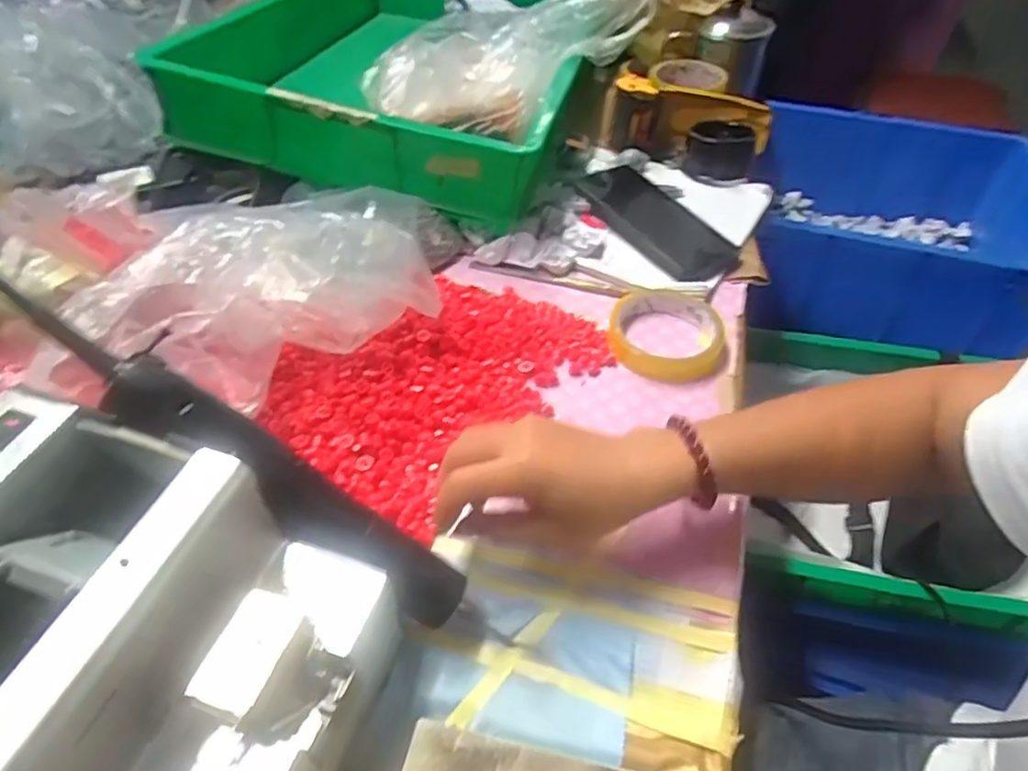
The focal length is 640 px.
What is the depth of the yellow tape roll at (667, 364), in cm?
50.8
